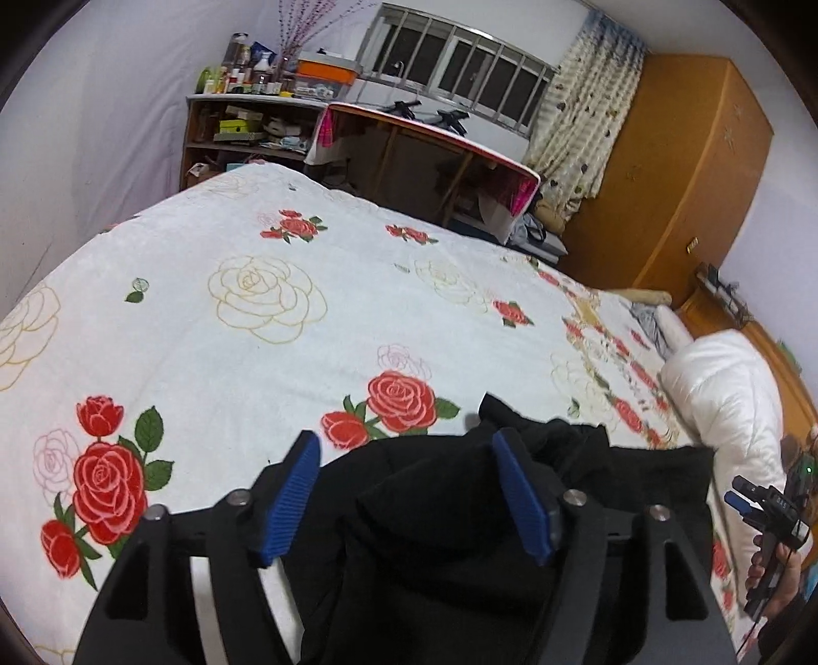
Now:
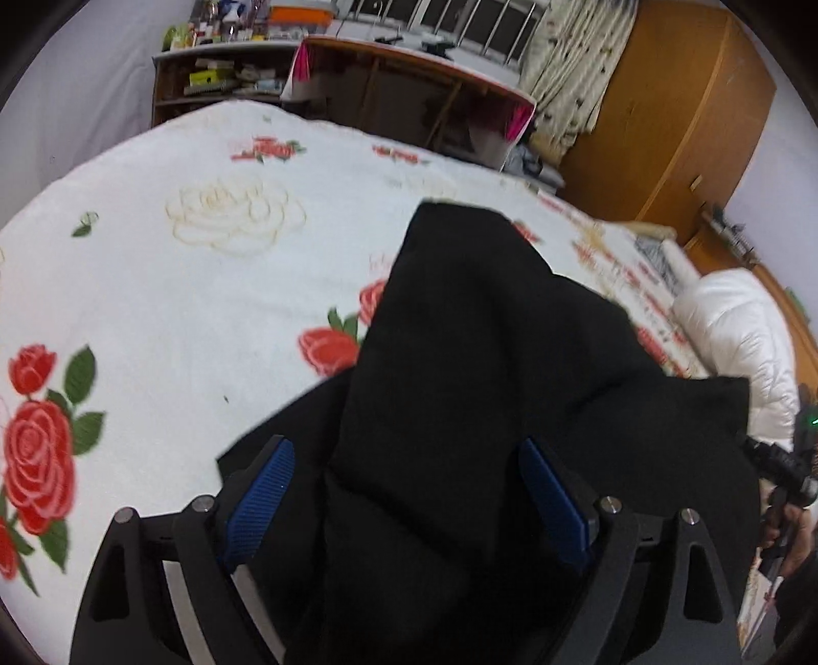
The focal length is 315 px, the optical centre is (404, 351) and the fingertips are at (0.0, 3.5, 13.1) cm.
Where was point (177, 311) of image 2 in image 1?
[226, 388]
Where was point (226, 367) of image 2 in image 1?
[267, 439]
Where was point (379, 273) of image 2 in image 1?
[384, 366]
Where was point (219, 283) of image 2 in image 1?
[258, 368]
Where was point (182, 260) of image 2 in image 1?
[226, 342]
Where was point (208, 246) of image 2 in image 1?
[247, 331]
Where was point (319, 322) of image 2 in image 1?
[337, 407]
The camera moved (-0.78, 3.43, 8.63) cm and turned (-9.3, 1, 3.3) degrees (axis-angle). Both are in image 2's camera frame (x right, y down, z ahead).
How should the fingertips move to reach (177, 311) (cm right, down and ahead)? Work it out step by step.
Same point in image 1: (226, 388)
Lens distortion: too large to triangulate
Estimated depth: about 19.9 cm
Right of the camera: about -17.9 cm
Down from the camera: about -3.1 cm
From the fingertips = (right, down, depth) - fingertips = (-17.9, -3.1, 19.9) - (0.0, 3.5, 13.1) = (-17.9, -6.6, 6.8) cm
If I closed now, would that point be between the fingertips? no
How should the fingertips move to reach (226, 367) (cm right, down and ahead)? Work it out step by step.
Same point in image 1: (267, 439)
Lens distortion: too large to triangulate
Estimated depth: about 19.3 cm
Right of the camera: about -12.3 cm
Down from the camera: about 1.1 cm
From the fingertips = (right, down, depth) - fingertips = (-12.3, 1.1, 19.3) - (0.0, 3.5, 13.1) = (-12.3, -2.4, 6.2) cm
If I closed now, would that point be between the fingertips? no
